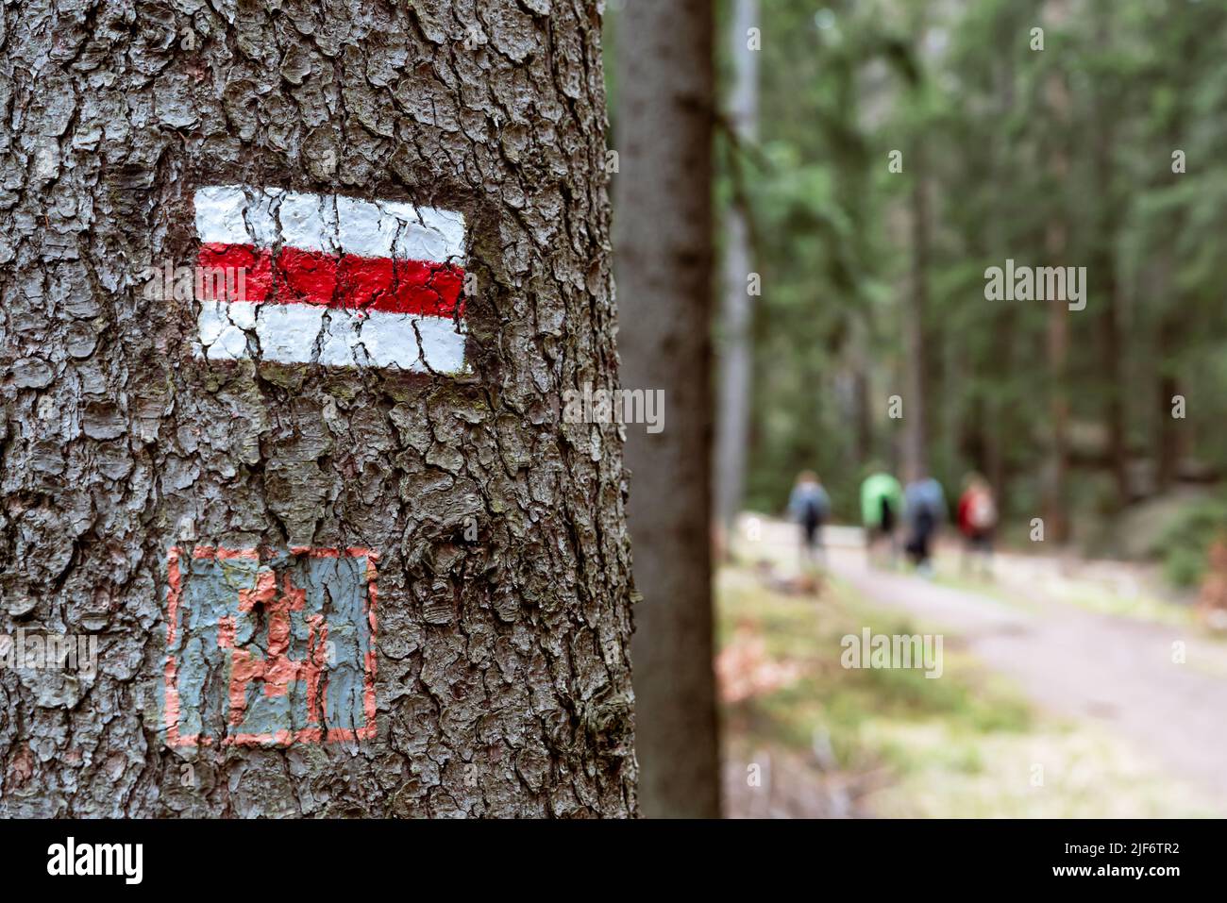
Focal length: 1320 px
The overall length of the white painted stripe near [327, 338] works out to 149 millimetres.
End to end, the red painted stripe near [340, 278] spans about 146 millimetres.
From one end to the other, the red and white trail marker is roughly 150 millimetres.
